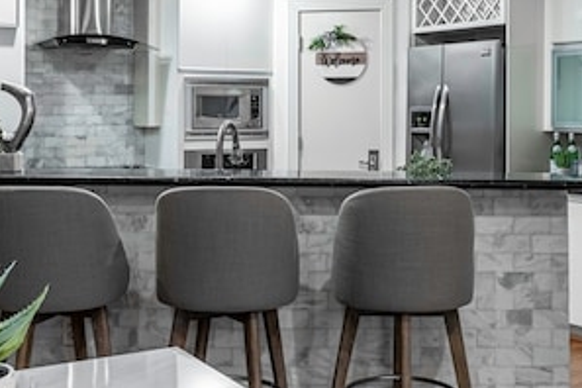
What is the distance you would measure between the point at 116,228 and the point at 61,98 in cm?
315

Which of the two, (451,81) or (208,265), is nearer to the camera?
(208,265)

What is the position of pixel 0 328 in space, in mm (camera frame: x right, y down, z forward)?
(-484, 222, 1464)

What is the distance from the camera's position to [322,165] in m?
6.26

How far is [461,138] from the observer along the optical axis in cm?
561

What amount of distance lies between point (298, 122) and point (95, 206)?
3516 mm

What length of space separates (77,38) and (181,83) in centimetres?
78

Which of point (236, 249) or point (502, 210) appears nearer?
point (236, 249)

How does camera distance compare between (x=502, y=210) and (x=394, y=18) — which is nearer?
(x=502, y=210)

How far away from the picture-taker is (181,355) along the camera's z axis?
197cm

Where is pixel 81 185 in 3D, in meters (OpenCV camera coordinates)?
(-0.78, -0.04, 3.21)

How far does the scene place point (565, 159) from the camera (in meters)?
5.38

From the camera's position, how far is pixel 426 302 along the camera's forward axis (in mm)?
2916

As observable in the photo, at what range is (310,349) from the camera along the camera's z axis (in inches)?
134

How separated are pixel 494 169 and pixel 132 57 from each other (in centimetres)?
275

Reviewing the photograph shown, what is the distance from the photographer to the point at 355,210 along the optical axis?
2.94 m

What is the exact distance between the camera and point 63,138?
6041 mm

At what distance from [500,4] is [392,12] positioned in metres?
0.95

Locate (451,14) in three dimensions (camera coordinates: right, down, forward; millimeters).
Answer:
(1109, -1235, 5773)

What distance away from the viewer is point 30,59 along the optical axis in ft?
19.5

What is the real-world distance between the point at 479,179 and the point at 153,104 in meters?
3.24

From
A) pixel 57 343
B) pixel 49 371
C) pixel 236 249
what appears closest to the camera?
pixel 49 371

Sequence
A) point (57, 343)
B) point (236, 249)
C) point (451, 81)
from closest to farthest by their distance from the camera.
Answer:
point (236, 249) → point (57, 343) → point (451, 81)
